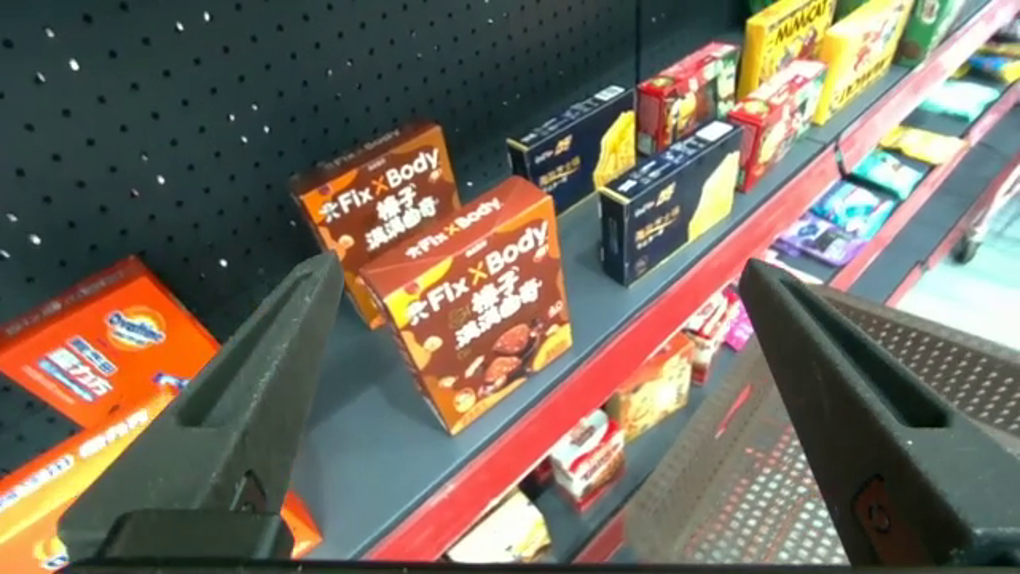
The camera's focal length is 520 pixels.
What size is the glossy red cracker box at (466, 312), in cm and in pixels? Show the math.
Physical span ≈ 14.2 cm
Edges: (403, 353), (559, 254)
Apparent span = √((559 - 403)² + (353 - 254)²) = 185 px
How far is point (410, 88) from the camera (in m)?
0.575
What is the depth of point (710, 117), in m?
0.701
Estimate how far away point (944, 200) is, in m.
1.832
